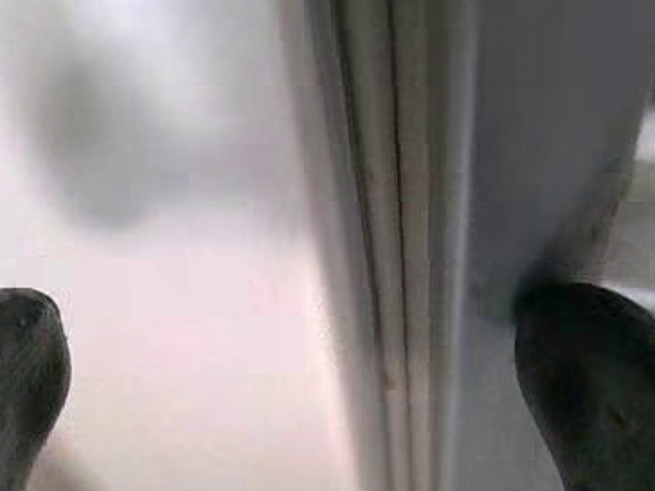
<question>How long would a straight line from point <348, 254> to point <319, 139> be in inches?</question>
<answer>roughly 0.7 inches</answer>
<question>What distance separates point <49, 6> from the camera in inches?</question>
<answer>roughly 3.7 inches</answer>
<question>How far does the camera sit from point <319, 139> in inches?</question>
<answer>roughly 3.4 inches</answer>
